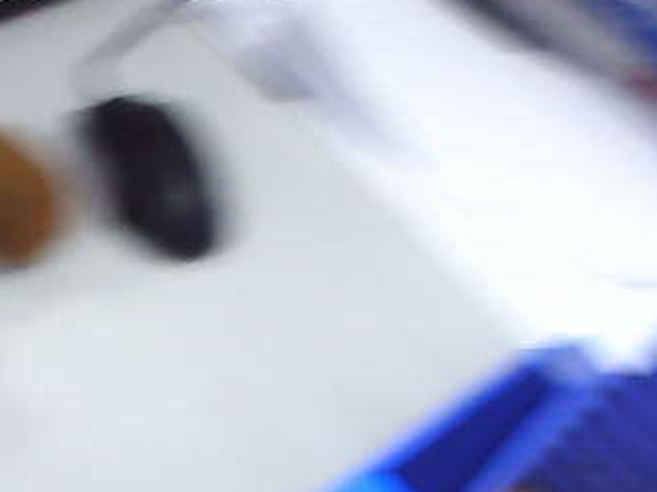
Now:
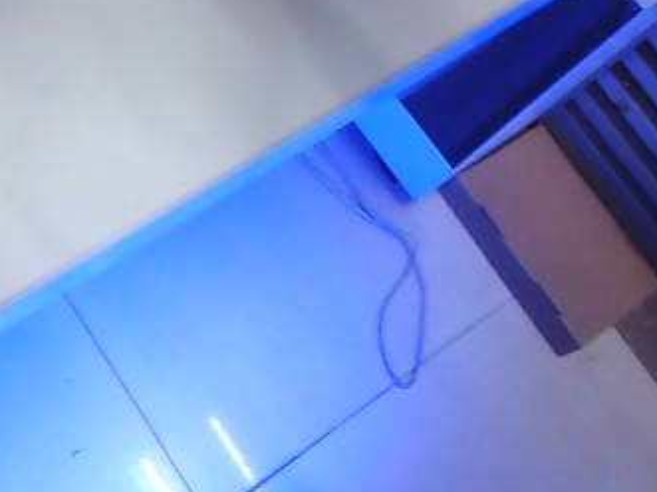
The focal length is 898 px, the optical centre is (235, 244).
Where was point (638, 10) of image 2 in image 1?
[580, 387]
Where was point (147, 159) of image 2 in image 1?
out of view
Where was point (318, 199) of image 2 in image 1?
out of view
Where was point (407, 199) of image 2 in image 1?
out of view
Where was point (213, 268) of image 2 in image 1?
out of view
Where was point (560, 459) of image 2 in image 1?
out of view
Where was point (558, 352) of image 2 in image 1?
out of view
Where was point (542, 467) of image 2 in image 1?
out of view
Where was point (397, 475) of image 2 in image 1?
out of view
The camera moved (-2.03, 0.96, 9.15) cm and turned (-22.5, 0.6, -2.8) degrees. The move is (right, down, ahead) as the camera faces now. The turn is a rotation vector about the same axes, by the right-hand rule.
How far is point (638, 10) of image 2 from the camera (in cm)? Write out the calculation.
Same point in image 1: (580, 387)
Lens distortion: small
Without the rotation = (580, 387) rotated by (22.5, -0.6, 2.8) degrees = (574, 46)
Disparity in x = 574 - 638 = -64 px
Pixels from centre = 574 - 235 = 339 px
Depth = (focal length * move right - pixels from centre * move ahead) / disparity = (898 * (-2.03) - 339 * 9.15) / (-64) = (-1822.94 - 3101.85) / (-64) = -4924.79 / (-64) = 76.9 cm
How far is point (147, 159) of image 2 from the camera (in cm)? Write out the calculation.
Same point in image 1: out of view, so can't triangulate
Depth: about 28.3 cm
